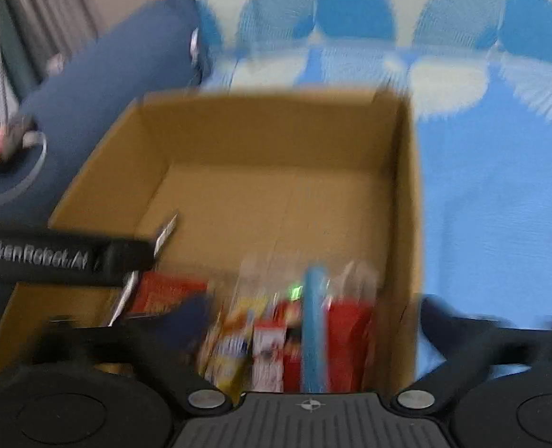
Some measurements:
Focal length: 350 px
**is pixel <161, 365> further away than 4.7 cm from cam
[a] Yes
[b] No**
a

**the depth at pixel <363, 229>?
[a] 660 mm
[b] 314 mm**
b

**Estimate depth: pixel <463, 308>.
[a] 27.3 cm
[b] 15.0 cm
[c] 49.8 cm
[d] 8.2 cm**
a

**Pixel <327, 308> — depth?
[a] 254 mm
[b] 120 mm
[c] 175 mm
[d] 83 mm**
a

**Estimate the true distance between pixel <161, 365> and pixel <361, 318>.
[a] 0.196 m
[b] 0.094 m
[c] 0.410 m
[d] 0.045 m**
a

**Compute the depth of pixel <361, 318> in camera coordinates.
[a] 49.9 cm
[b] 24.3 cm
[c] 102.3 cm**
b

